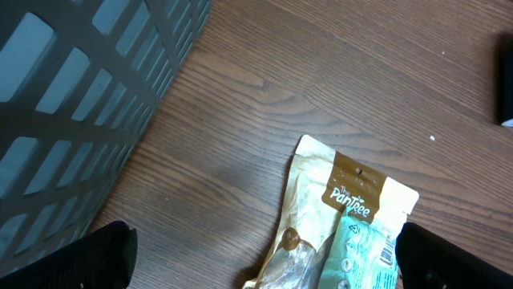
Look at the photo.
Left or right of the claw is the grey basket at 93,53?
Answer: Left.
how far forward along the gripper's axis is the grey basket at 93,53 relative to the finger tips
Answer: 48 millimetres.
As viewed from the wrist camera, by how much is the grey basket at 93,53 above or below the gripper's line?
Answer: Up by 59 millimetres.
